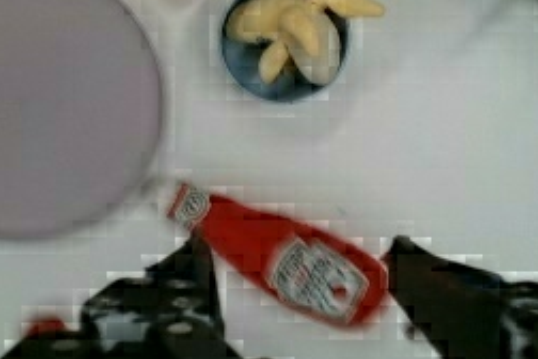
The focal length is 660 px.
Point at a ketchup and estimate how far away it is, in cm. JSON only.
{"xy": [325, 278], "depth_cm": 51.3}
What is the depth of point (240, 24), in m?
0.57
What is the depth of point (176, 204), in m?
0.58
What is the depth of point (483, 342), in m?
0.13
